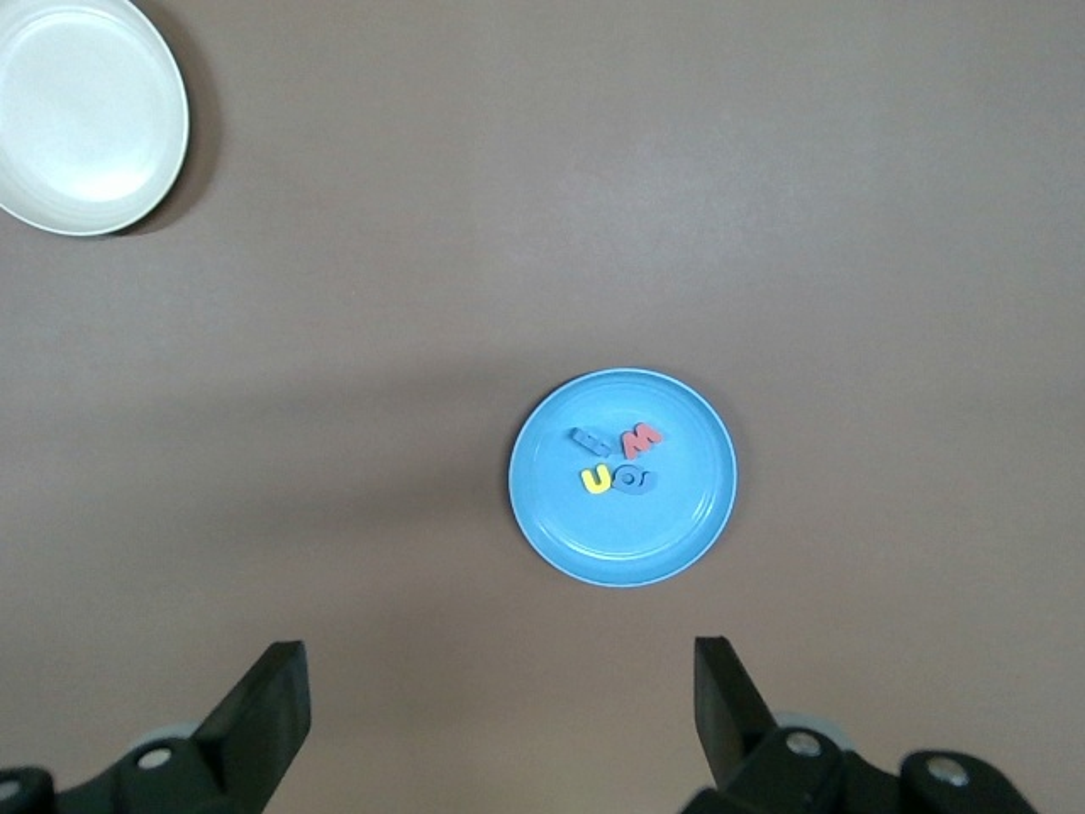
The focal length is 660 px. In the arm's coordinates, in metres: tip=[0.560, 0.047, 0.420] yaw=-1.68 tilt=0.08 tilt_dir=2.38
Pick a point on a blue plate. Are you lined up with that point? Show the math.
Blue plate: at (623, 470)
Where the gripper would land: (549, 397)
Gap right in the picture ≈ 0.063 m
Gap up in the picture ≈ -0.070 m
Picture right, in the arm's axes = (cos(yaw), sin(yaw)) = (cos(-1.68), sin(-1.68)) = (-0.109, -0.994)
Picture up, in the arm's axes = (-sin(yaw), cos(yaw)) = (0.994, -0.109)
Move = gap right × picture right + gap up × picture up = 0.063 × (-0.109, -0.994) + (-0.070) × (0.994, -0.109) = (-0.076, -0.055) m
Target = tip + move = (0.560, 0.047) + (-0.076, -0.055) = (0.484, -0.008) m
Length of the move = √((-0.076)² + (-0.055)²) = 0.094 m
Lined up (within 0.02 m)? 0.094 ≥ 0.02, so no
